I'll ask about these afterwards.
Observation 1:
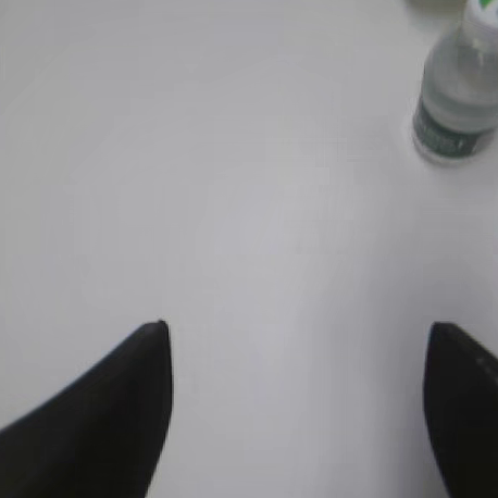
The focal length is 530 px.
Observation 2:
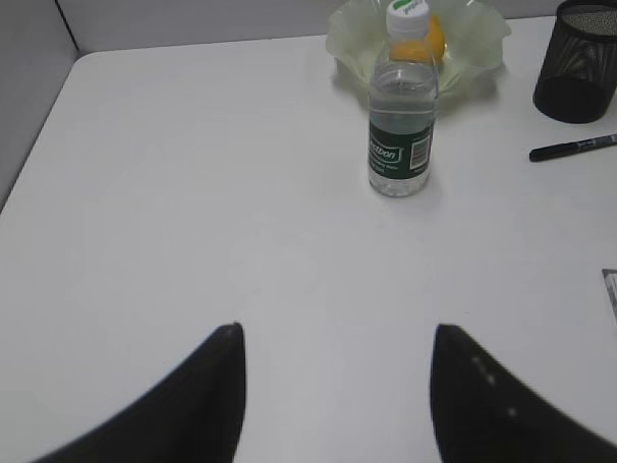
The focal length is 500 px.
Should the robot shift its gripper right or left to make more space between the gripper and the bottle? Left
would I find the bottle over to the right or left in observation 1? Right
